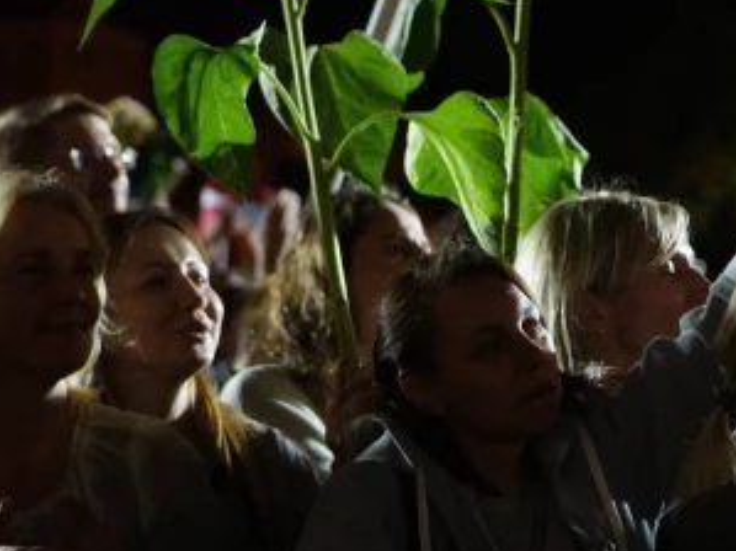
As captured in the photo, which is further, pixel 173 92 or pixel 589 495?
pixel 173 92

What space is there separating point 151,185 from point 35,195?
10.0m

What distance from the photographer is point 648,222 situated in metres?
5.96

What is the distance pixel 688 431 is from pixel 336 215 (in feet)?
7.33

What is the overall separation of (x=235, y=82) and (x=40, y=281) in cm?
158

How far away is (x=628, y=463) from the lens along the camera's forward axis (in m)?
4.75

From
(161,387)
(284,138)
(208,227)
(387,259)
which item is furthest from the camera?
(284,138)

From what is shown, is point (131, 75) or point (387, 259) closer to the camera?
point (387, 259)

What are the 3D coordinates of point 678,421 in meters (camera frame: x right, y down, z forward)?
(0.52, 0.24, 4.73)

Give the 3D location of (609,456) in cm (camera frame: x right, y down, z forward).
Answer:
(40, 30, 471)

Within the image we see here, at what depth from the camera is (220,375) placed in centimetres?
825

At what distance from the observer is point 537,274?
6013 mm

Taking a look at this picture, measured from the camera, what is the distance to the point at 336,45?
6254 mm

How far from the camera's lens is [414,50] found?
6.72m

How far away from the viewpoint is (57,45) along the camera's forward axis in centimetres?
4277

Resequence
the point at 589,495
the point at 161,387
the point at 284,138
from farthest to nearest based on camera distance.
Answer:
the point at 284,138, the point at 161,387, the point at 589,495

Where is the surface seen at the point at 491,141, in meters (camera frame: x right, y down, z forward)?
(0.28, -0.31, 6.53)

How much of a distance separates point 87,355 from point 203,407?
0.68 meters

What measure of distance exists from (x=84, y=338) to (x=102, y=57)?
3710 centimetres

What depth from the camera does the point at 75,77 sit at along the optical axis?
4275 cm

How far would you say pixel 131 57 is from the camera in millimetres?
41889

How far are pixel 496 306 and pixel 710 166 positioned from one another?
2279cm

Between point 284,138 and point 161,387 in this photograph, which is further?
point 284,138
